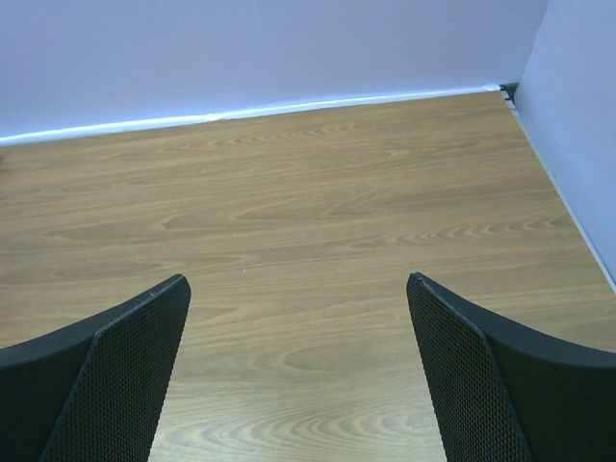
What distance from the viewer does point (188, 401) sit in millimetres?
394

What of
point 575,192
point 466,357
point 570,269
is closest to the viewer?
point 466,357

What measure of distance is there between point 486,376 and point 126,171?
66.0 cm

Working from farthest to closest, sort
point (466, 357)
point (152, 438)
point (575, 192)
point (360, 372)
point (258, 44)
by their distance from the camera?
point (258, 44) > point (575, 192) > point (360, 372) > point (152, 438) > point (466, 357)

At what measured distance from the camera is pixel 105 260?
0.519 meters

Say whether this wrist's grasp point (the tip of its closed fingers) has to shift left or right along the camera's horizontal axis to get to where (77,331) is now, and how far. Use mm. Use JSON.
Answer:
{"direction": "left", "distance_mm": 51}

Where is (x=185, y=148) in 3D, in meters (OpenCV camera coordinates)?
(-0.216, -0.145, 0.648)

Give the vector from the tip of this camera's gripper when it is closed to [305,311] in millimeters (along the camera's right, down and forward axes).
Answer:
(0, 72, 292)

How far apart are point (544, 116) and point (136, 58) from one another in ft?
2.206

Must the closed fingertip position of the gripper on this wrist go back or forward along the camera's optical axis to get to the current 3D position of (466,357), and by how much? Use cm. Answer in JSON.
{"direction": "back", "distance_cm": 5.5}

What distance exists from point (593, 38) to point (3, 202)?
905 mm

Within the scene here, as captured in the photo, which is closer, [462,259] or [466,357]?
[466,357]

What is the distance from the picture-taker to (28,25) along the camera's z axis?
0.575m

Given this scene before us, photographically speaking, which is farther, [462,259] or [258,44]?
[258,44]

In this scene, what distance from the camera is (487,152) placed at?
0.563 m

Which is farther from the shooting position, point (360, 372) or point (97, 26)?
point (97, 26)

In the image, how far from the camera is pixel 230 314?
449 mm

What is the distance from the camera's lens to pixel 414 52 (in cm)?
62.0

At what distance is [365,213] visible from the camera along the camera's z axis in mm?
519

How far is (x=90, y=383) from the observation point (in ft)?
0.276

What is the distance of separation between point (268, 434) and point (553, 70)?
635 millimetres

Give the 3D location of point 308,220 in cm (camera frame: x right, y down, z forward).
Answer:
(-0.3, -1.7, 52.1)

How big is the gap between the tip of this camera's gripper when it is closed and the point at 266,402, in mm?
284

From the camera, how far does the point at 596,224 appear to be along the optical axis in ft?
1.645

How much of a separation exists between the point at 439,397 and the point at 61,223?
2.051ft

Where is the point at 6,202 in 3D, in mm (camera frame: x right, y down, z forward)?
(-502, -50, 616)

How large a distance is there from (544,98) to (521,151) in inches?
4.64
